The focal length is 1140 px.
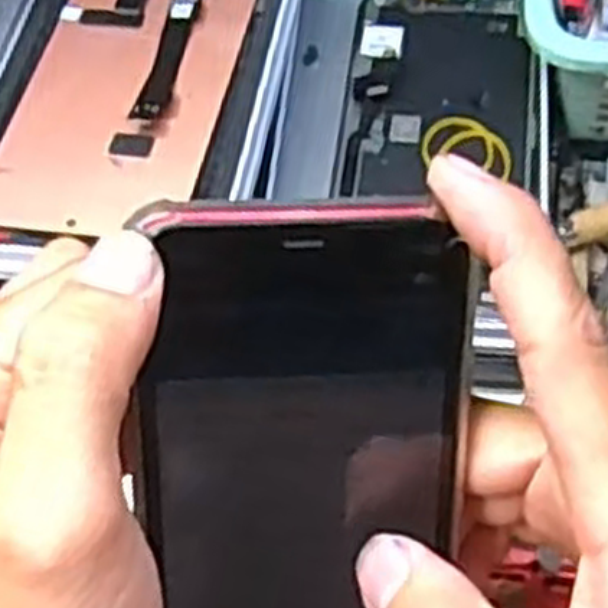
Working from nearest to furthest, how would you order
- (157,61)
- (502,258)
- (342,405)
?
(502,258) < (342,405) < (157,61)

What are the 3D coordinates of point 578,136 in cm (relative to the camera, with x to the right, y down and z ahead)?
(10.7, -6.6, 44.5)

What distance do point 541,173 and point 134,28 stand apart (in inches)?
6.24

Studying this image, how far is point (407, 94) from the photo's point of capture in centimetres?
43.6

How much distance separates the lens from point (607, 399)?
0.760 ft

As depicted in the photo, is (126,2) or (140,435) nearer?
(140,435)

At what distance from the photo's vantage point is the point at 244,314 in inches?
9.68

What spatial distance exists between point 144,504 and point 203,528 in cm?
1.6

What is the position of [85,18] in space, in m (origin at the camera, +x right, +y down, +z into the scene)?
(-0.082, -0.107, 0.429)

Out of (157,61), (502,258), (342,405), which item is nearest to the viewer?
(502,258)

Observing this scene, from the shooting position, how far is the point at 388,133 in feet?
1.403

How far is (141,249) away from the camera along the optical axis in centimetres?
23.2

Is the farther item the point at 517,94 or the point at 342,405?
the point at 517,94

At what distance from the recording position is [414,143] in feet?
1.393

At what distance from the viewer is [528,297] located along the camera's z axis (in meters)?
0.232

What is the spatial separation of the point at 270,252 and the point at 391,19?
24.2 cm

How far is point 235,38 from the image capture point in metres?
0.418

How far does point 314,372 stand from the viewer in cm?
25.4

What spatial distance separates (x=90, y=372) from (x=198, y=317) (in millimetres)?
40

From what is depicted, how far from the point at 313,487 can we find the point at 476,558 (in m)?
0.062

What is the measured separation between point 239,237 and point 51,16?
0.227 metres

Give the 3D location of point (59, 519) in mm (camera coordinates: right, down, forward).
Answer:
(-44, 39, 204)

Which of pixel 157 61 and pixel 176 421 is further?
pixel 157 61
